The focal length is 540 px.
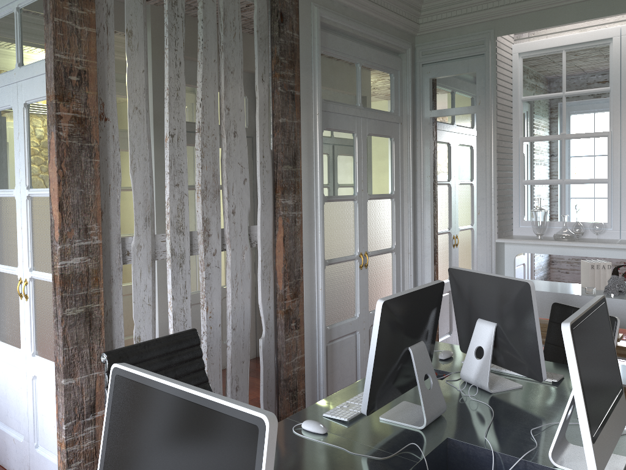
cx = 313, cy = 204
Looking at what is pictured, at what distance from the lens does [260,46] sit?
2986 millimetres

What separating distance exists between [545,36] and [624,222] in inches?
57.7

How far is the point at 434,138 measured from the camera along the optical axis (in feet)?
14.5

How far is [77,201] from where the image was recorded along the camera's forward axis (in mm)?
2132

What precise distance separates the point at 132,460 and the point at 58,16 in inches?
66.2

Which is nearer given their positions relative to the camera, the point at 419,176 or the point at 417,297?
the point at 417,297

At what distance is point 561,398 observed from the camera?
85.8 inches

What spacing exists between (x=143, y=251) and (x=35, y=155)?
2.96ft

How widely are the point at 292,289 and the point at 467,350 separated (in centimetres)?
112

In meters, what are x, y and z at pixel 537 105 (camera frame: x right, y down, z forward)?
(1.69, -0.74, 4.07)

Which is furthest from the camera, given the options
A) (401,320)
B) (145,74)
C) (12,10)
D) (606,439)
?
(12,10)

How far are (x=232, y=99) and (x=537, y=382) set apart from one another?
1982 millimetres

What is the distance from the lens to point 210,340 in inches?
107

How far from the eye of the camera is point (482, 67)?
3956mm

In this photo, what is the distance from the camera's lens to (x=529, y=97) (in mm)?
4094

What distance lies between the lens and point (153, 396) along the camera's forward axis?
1.10 meters

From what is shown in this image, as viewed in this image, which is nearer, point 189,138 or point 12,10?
point 12,10

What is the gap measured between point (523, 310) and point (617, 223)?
2042mm

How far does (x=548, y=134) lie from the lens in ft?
13.2

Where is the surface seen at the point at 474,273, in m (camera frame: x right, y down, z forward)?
(0.71, 0.30, 2.39)

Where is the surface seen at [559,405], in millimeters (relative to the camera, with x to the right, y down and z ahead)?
(964, 784, 2115)

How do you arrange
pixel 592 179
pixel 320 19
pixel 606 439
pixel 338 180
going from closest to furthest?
pixel 606 439
pixel 320 19
pixel 338 180
pixel 592 179

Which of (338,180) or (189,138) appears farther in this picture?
(189,138)
